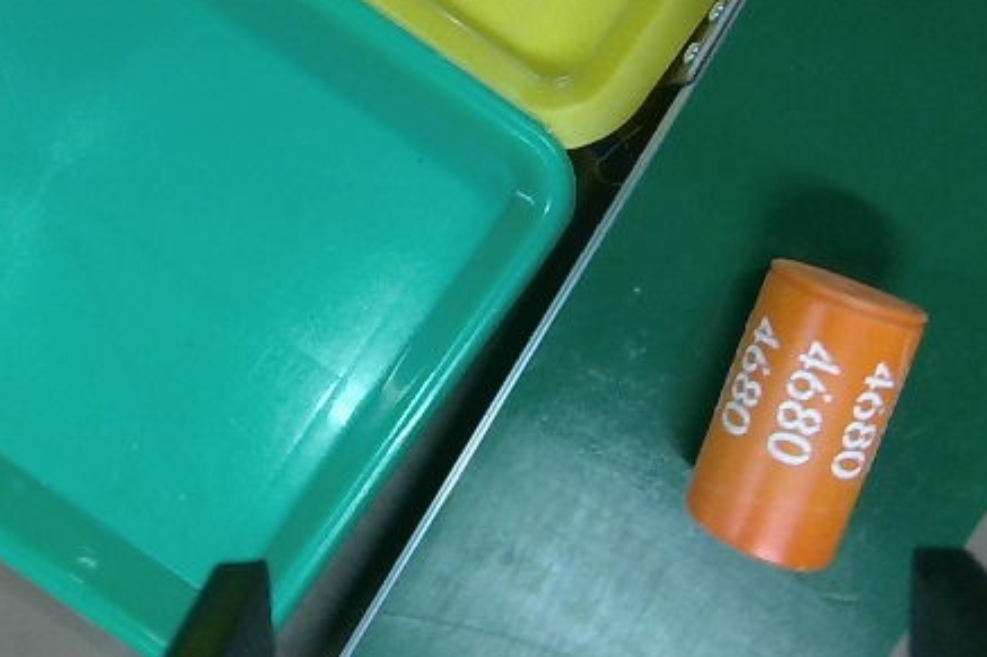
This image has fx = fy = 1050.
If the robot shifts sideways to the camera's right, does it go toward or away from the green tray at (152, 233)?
away from
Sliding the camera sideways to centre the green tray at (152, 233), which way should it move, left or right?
left
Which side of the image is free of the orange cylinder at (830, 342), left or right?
left
